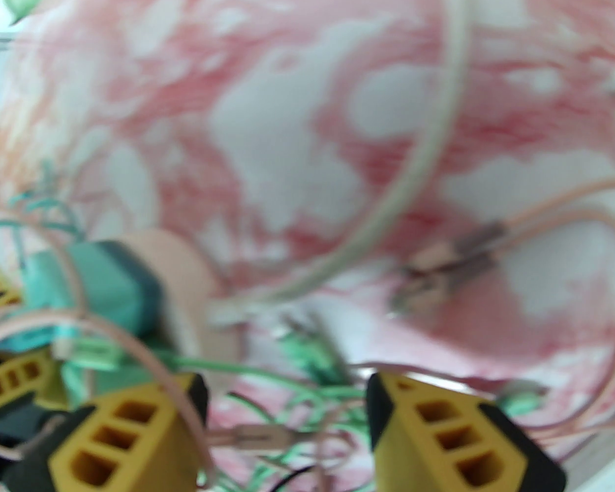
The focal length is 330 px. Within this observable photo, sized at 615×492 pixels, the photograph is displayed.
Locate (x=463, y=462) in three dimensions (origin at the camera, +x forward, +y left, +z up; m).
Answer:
(0.048, -0.032, -0.044)

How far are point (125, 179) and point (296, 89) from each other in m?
0.112

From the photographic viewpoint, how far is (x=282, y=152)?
4.61 inches

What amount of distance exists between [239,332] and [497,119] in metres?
0.133

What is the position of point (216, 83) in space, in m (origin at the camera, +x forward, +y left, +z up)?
(0.122, 0.038, 0.068)

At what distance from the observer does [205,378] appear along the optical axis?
0.128 meters

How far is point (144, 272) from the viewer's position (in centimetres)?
11.6

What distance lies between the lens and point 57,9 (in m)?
0.184

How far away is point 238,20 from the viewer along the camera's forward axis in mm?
111

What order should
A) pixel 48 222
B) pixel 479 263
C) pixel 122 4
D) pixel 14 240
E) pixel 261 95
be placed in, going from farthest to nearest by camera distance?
pixel 14 240 > pixel 48 222 > pixel 122 4 > pixel 261 95 > pixel 479 263

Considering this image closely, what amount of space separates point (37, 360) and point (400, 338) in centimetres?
15.1

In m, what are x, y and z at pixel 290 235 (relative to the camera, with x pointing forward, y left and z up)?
(0.123, 0.006, 0.004)

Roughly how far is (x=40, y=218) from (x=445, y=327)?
34.4cm

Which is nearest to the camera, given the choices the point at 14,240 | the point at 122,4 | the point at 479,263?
the point at 479,263

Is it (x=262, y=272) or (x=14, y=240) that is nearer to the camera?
(x=262, y=272)

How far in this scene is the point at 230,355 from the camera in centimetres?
13.7

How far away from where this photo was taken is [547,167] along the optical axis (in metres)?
0.079

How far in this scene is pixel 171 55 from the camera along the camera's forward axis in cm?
12.9

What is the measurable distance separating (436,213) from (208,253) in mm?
97

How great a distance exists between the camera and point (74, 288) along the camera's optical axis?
8.9cm

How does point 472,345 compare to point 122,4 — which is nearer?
point 472,345

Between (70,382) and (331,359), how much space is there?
10.9cm

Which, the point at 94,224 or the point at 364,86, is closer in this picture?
the point at 364,86
